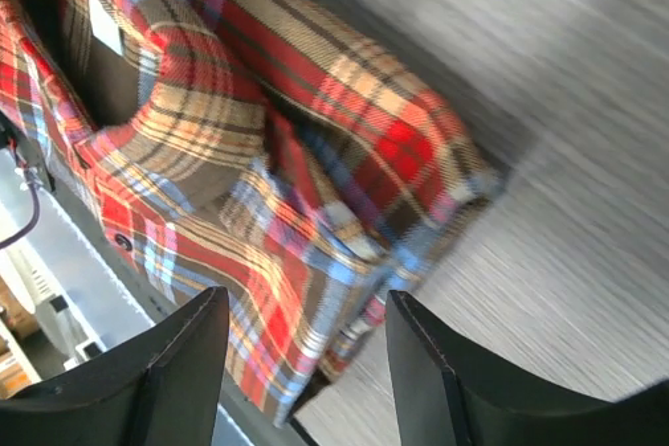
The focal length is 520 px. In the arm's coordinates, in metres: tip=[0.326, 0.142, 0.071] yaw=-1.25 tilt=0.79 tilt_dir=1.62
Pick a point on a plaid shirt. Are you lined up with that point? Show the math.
Plaid shirt: at (255, 154)
Where the gripper would land if lowered straight down: (370, 251)
Error right in the picture ~ -0.040 m
Error up in the picture ~ 0.024 m
Picture right, in the arm's axes = (cos(yaw), sin(yaw)) = (cos(-1.25), sin(-1.25)) = (0.315, -0.949)
Picture up, in the arm's axes = (-sin(yaw), cos(yaw)) = (0.949, 0.315)
Move = error right * picture right + error up * picture up = -0.040 * (0.315, -0.949) + 0.024 * (0.949, 0.315) = (0.010, 0.046) m
New position = tip + move = (0.326, 0.142) + (0.010, 0.046) = (0.336, 0.188) m
Length of the move = sqrt(0.010**2 + 0.046**2) = 0.047 m
Lined up (within 0.02 m)? 0.047 >= 0.02, so no
